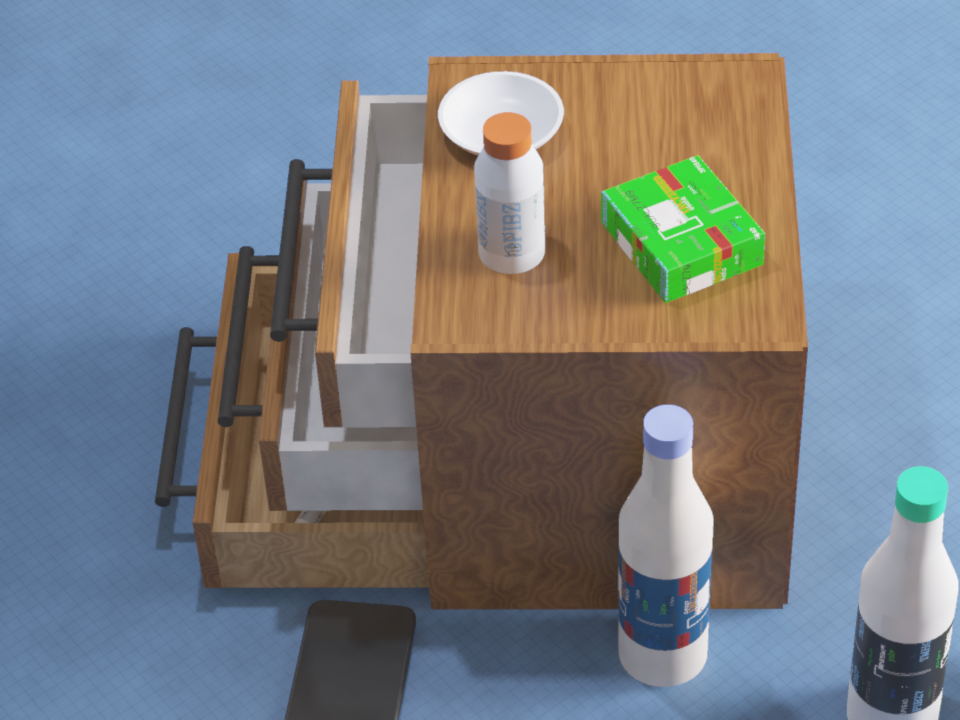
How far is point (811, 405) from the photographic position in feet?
6.30

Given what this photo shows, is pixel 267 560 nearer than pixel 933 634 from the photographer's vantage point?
No

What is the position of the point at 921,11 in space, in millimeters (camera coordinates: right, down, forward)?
(376, -297, 2224)

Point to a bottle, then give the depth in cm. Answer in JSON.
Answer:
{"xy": [665, 558], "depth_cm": 165.1}

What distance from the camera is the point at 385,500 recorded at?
1739 mm

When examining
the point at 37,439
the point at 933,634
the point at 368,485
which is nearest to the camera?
the point at 933,634

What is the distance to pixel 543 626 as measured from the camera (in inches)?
70.41

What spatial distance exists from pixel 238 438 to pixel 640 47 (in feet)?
1.88

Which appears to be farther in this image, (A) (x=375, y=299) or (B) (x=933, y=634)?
(A) (x=375, y=299)

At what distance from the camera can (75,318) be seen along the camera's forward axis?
6.590ft

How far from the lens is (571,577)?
1.77 m

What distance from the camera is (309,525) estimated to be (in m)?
1.77

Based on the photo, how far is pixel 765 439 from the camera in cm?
166.5

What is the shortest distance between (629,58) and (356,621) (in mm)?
430

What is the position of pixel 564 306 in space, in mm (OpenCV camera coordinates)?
(53, -34, 1639)

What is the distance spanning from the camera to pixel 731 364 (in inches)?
63.59

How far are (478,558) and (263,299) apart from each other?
0.31m

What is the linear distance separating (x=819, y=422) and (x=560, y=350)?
14.14 inches
